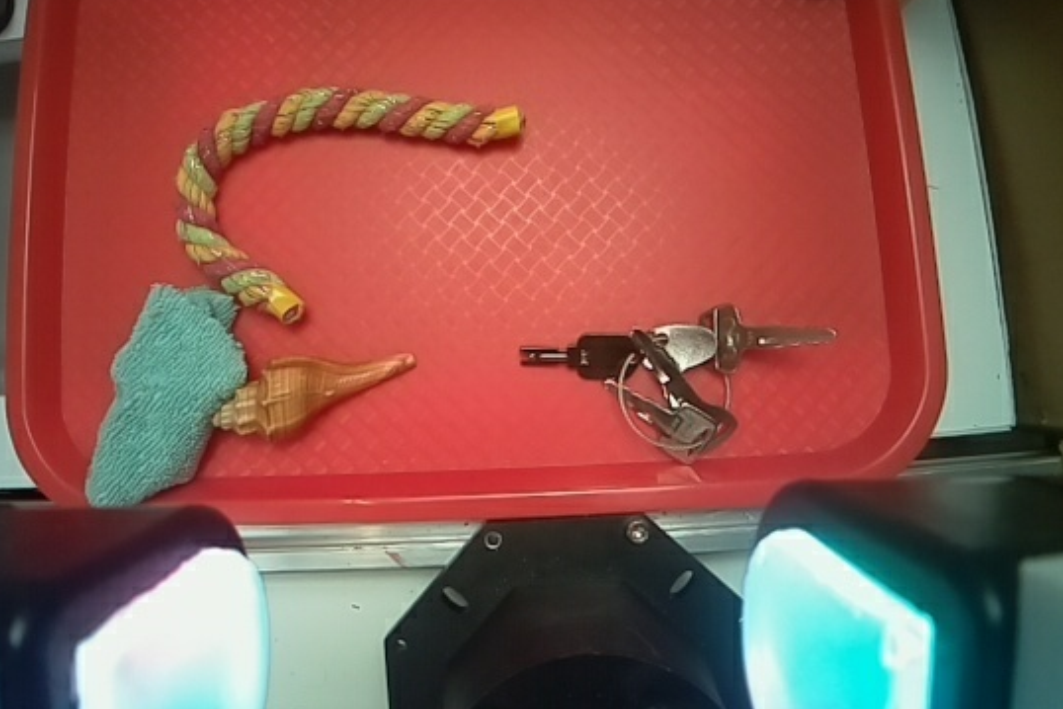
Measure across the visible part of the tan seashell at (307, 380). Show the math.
Real size ≈ 2.6 cm
Opposite edges: (296, 359), (324, 409)
Size in the image = √((324 − 296)² + (409 − 359)²) = 57 px
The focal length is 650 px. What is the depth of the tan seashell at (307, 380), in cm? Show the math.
Distance = focal length × real size / size in the image = 650 × 2.6 / 57 = 29.6 cm
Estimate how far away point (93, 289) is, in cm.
31.8
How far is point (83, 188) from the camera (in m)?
0.323
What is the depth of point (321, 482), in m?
0.300
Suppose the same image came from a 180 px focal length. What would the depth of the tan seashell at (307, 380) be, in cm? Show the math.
Distance = focal length × real size / size in the image = 180 × 2.6 / 57 = 8.2 cm
